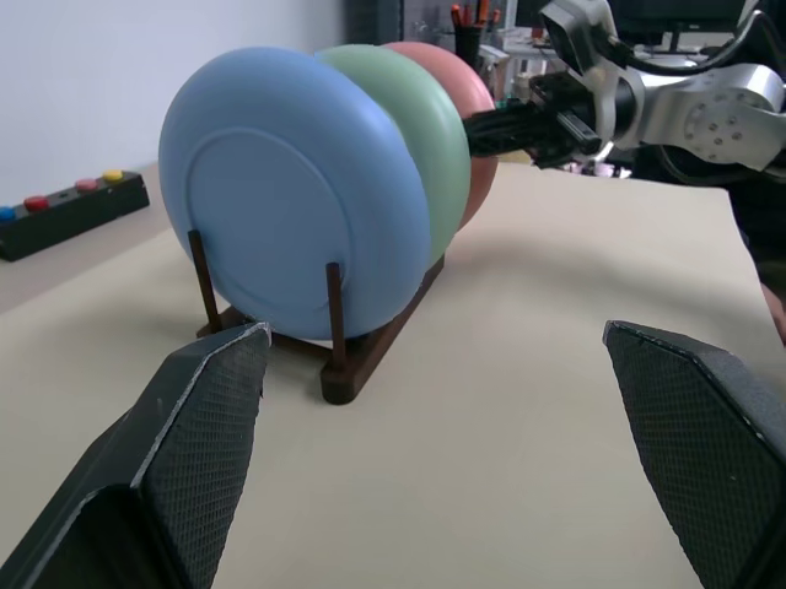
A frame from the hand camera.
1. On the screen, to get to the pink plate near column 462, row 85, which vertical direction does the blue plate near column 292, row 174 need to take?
up
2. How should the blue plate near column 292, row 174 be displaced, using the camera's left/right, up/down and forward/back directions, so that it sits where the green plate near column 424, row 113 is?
right by 0.07 meters / up by 0.05 meters / forward by 0.05 meters
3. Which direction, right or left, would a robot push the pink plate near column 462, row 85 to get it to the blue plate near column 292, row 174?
left
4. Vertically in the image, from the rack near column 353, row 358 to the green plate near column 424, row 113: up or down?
up
